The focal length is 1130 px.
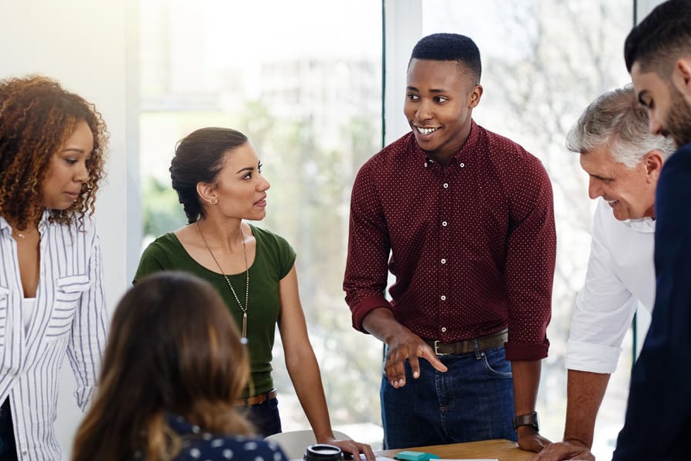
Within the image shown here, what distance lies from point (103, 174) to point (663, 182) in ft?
4.68

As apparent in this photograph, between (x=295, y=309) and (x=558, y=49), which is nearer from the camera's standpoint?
(x=295, y=309)

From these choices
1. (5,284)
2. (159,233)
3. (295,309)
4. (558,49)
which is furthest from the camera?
(558,49)

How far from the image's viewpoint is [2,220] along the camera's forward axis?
2398 millimetres

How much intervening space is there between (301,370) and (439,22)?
68.0 inches

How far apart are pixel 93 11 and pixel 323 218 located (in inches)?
47.3

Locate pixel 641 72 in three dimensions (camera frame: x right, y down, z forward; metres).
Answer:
(0.51, -0.28, 1.98)

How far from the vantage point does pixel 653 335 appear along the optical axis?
1801mm

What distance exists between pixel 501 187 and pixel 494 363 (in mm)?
509

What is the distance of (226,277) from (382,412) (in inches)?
29.6

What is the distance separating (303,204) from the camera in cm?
419

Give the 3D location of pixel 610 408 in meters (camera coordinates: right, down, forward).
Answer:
(1.10, 0.74, 4.73)

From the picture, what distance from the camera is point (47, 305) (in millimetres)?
2434

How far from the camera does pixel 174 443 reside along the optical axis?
147cm

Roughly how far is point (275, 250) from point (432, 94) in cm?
63

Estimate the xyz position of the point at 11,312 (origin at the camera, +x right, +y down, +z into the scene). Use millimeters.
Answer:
(-709, 174, 2377)

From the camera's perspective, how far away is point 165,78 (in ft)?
12.6

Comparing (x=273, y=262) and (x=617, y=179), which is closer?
(x=617, y=179)

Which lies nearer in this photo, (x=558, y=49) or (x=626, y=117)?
(x=626, y=117)

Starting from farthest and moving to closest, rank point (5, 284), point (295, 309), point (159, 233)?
point (159, 233) → point (295, 309) → point (5, 284)

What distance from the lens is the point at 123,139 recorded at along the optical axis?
358cm

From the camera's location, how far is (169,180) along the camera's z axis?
150 inches

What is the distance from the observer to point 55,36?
3452 mm
